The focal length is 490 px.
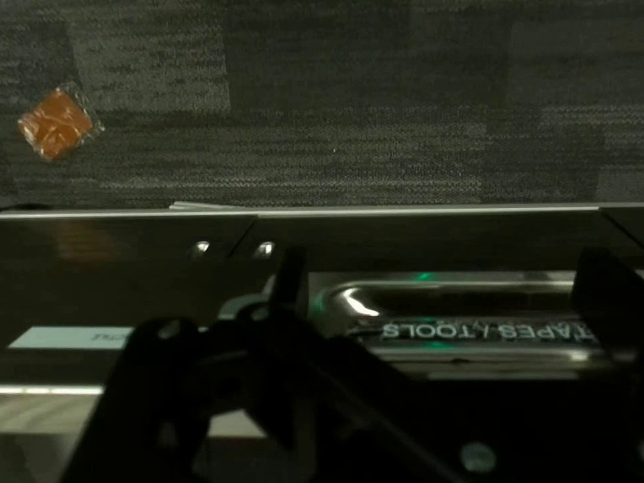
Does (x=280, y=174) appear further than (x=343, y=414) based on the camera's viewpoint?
Yes

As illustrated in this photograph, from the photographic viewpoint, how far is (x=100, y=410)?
0.085m

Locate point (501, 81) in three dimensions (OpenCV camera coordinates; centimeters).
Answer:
(36.6, -32.7, 98.4)

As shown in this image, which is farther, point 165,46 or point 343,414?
point 165,46

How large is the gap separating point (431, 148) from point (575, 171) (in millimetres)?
311

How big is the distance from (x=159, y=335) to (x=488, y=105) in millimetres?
1020

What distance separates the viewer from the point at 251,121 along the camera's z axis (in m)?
1.089

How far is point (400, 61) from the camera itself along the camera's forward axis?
3.282 feet

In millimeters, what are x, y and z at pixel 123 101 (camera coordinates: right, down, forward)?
(-435, -308, 1115)

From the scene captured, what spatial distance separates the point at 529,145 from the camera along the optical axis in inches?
40.11

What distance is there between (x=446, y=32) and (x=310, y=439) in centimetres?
101.1

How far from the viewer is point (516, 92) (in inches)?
38.86

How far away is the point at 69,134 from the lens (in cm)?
116.0

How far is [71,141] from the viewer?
116.5 cm

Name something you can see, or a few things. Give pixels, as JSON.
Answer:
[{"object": "silver handle", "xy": [459, 356]}]

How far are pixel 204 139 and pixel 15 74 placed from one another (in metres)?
0.435

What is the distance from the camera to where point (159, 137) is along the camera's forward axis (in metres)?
1.131
